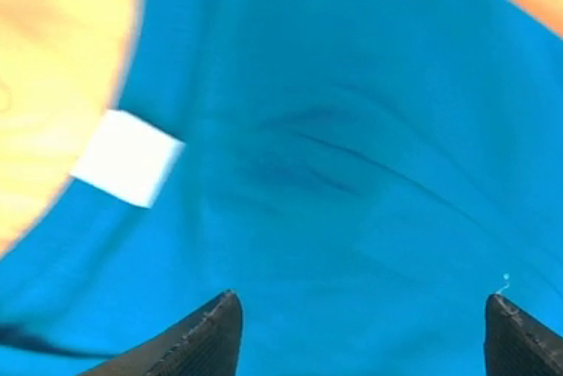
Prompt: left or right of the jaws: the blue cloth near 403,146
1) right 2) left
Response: 1) right

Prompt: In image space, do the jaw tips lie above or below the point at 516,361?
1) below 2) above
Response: 2) above

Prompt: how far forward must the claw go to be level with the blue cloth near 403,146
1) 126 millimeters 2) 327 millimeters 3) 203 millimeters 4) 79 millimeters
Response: 4) 79 millimeters

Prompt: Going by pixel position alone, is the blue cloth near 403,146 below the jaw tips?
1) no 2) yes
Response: 1) no

